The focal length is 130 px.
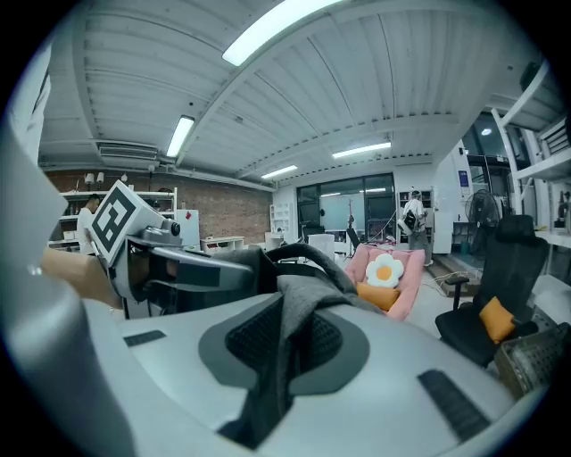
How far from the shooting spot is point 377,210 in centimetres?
391.9

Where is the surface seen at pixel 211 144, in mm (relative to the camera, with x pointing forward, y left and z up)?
(2511, 1727, 1883)

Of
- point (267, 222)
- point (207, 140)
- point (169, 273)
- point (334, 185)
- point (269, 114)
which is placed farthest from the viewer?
point (267, 222)

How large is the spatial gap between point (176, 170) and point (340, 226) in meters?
5.330

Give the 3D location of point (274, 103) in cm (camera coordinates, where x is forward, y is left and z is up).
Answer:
(168.9, 22.4, 196.7)

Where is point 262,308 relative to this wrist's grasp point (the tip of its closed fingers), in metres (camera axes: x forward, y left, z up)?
(-0.028, 0.010, 0.001)

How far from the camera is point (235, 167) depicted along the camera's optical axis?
389.1 centimetres

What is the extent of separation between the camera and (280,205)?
539.0 cm

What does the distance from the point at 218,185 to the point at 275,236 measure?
2.801m

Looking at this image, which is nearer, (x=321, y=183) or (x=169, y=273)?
(x=169, y=273)

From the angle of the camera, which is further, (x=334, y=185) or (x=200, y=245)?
(x=334, y=185)

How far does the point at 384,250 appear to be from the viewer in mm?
1109

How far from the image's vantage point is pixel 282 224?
5.419 m

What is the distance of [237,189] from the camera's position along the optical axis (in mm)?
4573

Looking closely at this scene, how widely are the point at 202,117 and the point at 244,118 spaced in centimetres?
73.7

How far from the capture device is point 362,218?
422.2 cm

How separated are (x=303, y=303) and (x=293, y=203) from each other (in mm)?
5295

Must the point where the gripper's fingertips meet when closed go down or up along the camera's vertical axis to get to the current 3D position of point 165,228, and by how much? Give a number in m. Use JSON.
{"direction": "up", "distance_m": 0.052}

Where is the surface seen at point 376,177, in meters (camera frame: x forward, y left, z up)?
(3.859, -2.911, 1.674)

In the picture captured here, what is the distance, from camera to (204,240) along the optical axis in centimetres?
328.6

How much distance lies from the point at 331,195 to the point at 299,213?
143.5 centimetres

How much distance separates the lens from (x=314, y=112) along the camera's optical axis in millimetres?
1870

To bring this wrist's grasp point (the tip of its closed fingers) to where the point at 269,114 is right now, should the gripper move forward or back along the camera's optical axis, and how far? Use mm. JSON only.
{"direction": "forward", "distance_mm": 1817}

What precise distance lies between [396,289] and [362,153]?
3727 millimetres

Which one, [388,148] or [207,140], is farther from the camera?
[388,148]

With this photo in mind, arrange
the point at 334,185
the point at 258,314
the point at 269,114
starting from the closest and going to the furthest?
the point at 258,314
the point at 269,114
the point at 334,185

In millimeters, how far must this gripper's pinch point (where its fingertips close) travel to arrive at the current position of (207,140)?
3452
